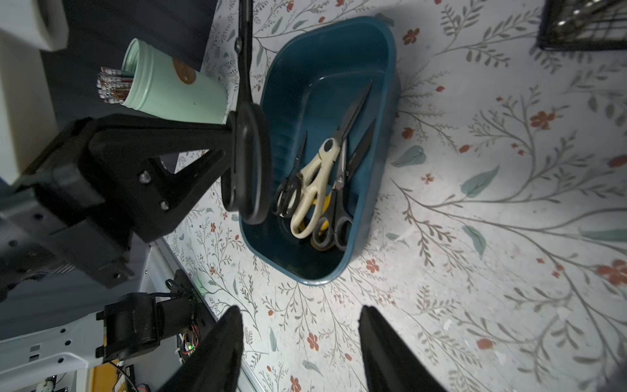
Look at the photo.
Question: lateral offset of the cream-white scissors from the gripper fingers?
Options: 2.0cm to the left | 2.0cm to the right
Answer: 2.0cm to the right

Question: what correction lines the end effector up with the green cup? horizontal and vertical
Options: 23.1cm to the right, 6.1cm up | 23.1cm to the left, 6.1cm down | 23.1cm to the right, 6.1cm down | 23.1cm to the left, 6.1cm up
Answer: 23.1cm to the left, 6.1cm up

Question: What's the forward offset of the cream-white scissors from the fingertips along the tool axis?
Options: 14.6cm | 20.9cm | 30.1cm
Answer: 20.9cm

Question: Please estimate how far the green cup lies ahead of the gripper tips along its pointing axis.
Options: 73.0cm | 35.0cm
Answer: 35.0cm

